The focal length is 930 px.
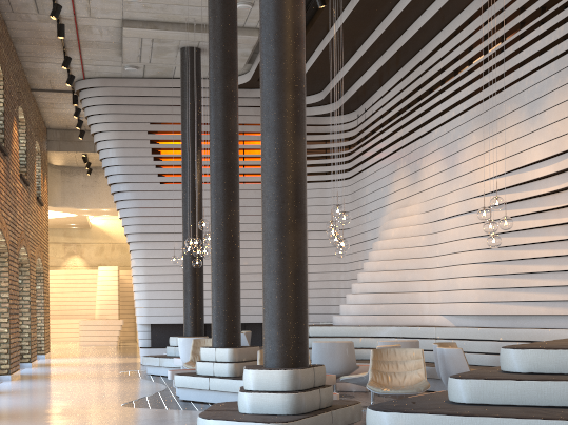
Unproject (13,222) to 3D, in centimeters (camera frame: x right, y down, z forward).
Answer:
(-486, 21, 1730)

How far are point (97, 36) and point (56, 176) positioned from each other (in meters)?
15.6

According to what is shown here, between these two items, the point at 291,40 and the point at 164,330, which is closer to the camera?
the point at 291,40

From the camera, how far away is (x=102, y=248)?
4056 centimetres

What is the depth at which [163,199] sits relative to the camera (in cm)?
2057

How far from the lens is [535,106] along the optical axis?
10784mm

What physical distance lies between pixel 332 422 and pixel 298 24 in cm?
328

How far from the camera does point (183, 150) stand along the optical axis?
1743 centimetres

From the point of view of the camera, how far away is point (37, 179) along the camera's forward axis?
23.9 meters

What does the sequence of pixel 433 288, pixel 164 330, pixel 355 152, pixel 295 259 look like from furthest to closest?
pixel 164 330 → pixel 355 152 → pixel 433 288 → pixel 295 259

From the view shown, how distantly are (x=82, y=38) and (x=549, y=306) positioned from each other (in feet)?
33.7

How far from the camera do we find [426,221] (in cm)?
1455

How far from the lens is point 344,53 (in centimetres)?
1700

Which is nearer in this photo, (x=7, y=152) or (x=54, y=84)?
(x=7, y=152)

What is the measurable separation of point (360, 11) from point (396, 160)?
2.90 m

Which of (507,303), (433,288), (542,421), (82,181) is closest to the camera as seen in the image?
(542,421)

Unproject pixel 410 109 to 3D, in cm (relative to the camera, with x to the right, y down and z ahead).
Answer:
(213, -171, 1572)

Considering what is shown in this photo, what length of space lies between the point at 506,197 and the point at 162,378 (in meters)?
7.52

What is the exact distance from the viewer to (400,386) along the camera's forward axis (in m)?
9.54

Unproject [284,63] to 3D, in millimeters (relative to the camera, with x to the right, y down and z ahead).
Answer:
(10, -1194, 7713)

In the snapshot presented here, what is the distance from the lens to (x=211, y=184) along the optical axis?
12.1 meters

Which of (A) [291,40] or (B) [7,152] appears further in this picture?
(B) [7,152]

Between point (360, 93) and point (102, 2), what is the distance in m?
5.32
